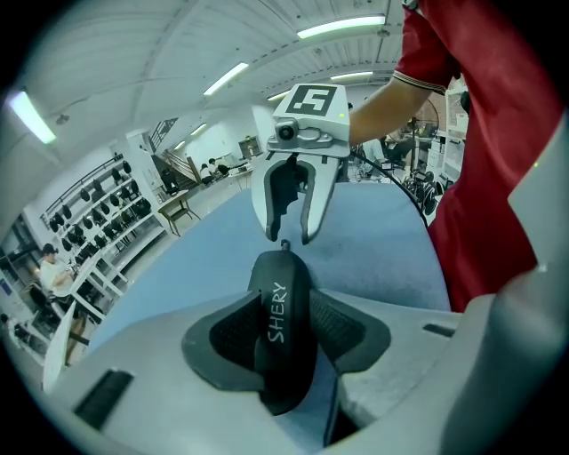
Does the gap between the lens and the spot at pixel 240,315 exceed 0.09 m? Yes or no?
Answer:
No.
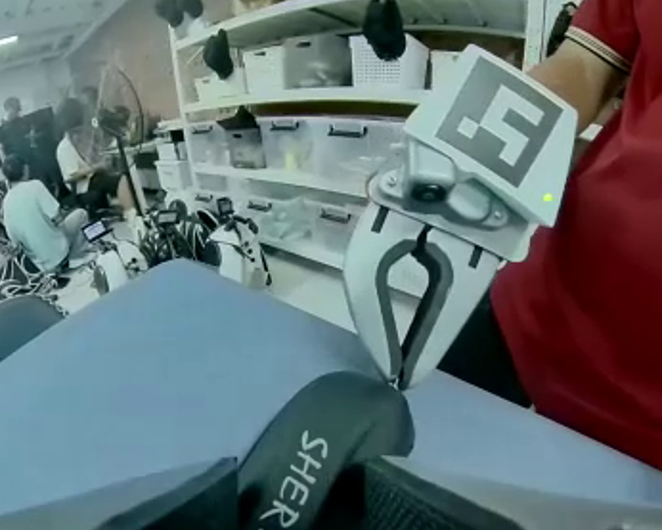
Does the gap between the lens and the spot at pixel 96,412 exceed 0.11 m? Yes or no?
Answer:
Yes.
